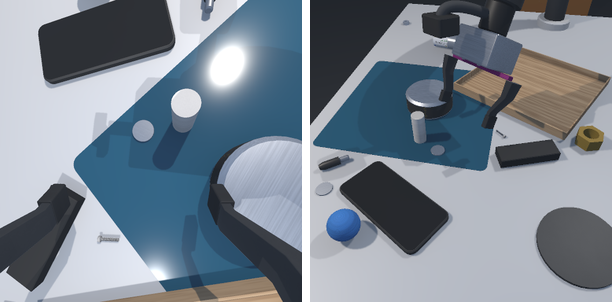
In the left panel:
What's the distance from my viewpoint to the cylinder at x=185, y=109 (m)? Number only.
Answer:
0.116
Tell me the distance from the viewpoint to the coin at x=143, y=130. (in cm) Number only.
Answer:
16.9
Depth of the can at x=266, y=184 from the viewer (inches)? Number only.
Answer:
4.7
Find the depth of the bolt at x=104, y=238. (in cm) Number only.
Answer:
16.3
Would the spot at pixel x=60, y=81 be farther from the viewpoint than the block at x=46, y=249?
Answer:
Yes
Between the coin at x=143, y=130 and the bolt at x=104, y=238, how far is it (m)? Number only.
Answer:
0.113
